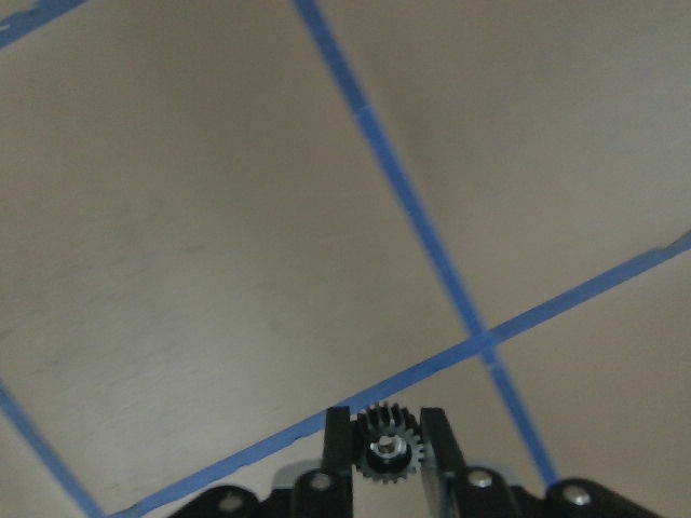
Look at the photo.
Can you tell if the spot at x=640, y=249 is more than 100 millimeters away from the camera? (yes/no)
yes
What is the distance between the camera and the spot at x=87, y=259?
It's roughly 245 millimeters from the lens.
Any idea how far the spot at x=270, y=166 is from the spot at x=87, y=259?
About 101 millimeters apart.
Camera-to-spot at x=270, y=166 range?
Around 241 millimeters.
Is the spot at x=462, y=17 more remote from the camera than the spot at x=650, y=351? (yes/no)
no
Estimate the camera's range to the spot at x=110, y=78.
Looks like 227 millimeters.
